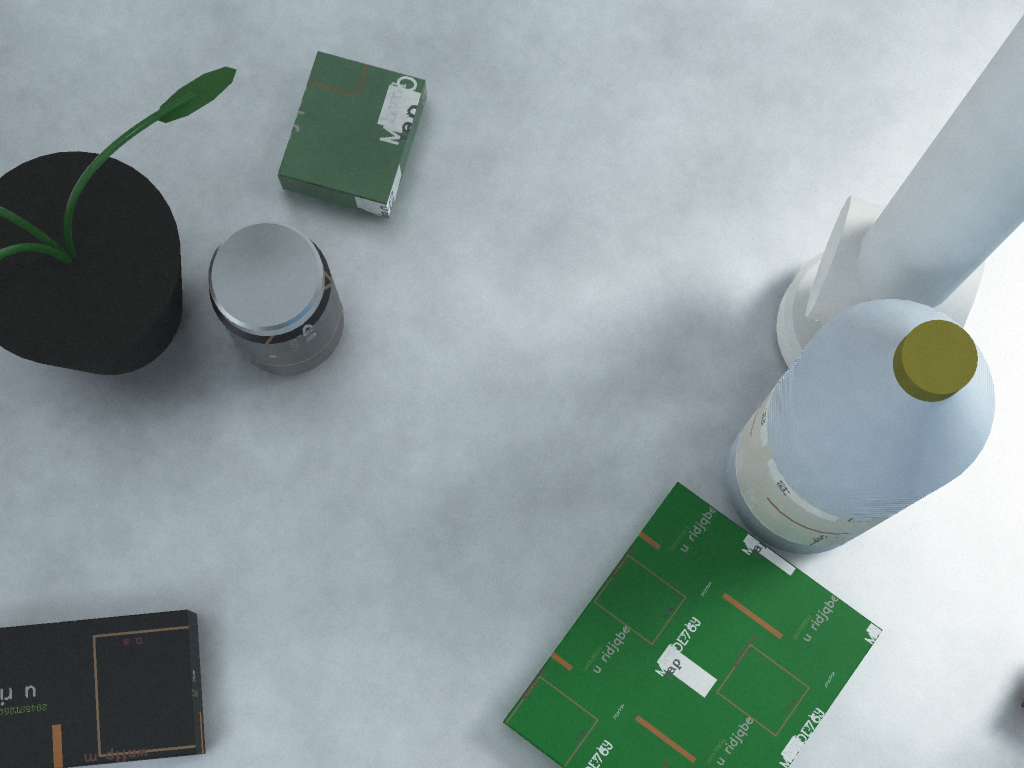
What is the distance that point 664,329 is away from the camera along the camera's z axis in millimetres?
1003

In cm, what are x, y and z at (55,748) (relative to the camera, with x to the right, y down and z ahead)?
(-24.2, 19.4, 92.1)

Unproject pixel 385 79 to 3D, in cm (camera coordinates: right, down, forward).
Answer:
(-7.3, -17.6, 100.4)

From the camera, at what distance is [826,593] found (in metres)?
0.946

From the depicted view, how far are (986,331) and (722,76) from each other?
0.709ft

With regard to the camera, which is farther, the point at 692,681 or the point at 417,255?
the point at 417,255

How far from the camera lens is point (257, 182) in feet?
3.345

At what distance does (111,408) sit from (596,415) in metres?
0.277

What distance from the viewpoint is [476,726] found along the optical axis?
37.66 inches

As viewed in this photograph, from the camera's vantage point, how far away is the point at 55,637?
3.060 ft

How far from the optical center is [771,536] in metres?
0.952

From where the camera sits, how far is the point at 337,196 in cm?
100.1

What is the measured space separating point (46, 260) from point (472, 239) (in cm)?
24.7

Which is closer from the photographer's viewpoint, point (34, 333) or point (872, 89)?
point (34, 333)

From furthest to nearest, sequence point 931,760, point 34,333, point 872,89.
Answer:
point 872,89 → point 931,760 → point 34,333

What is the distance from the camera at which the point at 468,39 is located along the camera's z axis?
103.9 centimetres

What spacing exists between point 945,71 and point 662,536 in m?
0.334
